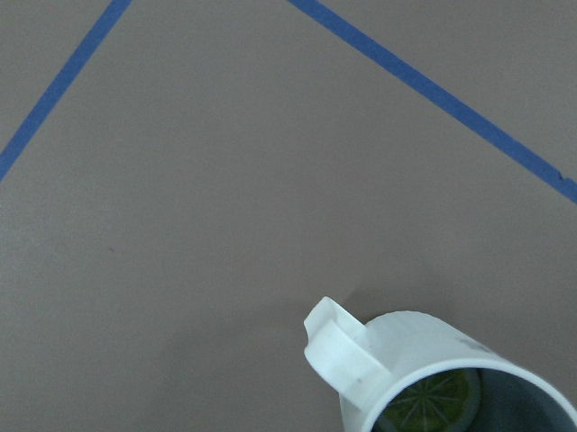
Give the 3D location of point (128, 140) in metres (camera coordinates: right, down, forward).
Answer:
(-0.090, -0.043, 0.236)

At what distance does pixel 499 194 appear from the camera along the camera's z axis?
0.23m

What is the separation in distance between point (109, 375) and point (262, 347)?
3.42 inches

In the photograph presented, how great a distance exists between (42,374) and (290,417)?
14.0cm

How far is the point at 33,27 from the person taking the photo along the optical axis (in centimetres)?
23.9

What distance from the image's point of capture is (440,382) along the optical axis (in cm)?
21.1

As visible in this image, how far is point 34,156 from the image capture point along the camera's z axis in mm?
237

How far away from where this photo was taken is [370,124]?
232 mm

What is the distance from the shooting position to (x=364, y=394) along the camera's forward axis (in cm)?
16.3

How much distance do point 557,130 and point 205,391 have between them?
9.51 inches

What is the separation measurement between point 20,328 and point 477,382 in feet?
0.81

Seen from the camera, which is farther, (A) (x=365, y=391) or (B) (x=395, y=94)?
(B) (x=395, y=94)

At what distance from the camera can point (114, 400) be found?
0.760 feet

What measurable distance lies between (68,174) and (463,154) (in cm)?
22.1

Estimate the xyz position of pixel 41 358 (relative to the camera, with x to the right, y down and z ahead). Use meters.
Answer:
(-0.138, 0.079, 0.233)

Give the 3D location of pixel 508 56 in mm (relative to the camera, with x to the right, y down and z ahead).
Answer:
(122, -90, 231)

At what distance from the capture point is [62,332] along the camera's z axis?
23.3 centimetres

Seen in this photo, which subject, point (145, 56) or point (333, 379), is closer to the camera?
point (333, 379)

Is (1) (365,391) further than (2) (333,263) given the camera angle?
No

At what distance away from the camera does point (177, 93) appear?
0.772 ft

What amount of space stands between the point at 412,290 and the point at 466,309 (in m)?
0.03
